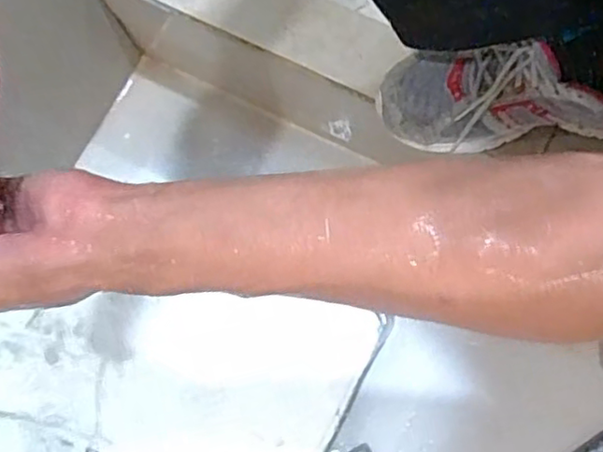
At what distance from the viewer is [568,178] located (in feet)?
0.941

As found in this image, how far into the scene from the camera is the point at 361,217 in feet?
1.008

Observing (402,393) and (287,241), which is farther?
(402,393)

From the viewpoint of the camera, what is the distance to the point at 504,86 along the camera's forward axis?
0.561m

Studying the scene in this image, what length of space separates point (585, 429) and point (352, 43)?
0.504 metres

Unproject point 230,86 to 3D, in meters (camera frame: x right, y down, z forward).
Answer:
(-0.087, -0.178, 0.871)

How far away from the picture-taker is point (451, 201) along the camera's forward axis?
0.297 meters

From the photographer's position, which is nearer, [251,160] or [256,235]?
[256,235]

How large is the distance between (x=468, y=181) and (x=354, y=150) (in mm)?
532

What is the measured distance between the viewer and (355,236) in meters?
0.306

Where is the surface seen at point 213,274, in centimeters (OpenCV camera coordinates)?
(-4.3, 2.5, 33.4)

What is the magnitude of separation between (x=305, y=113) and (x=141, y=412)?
15.99 inches

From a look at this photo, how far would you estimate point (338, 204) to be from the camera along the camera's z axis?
0.314 m

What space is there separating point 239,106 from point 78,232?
0.548 meters

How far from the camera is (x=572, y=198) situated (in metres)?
0.279

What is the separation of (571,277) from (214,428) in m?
0.517

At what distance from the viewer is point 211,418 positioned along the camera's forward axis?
70.2cm

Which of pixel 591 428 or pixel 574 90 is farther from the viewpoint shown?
pixel 591 428

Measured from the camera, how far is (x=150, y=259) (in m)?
0.343

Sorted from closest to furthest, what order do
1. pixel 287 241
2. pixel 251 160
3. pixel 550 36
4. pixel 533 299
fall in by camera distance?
1. pixel 533 299
2. pixel 287 241
3. pixel 550 36
4. pixel 251 160

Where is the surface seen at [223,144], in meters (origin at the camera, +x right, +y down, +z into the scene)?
(-0.096, -0.104, 0.869)

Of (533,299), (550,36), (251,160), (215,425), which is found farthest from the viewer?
(251,160)

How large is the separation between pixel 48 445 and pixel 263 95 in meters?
0.495
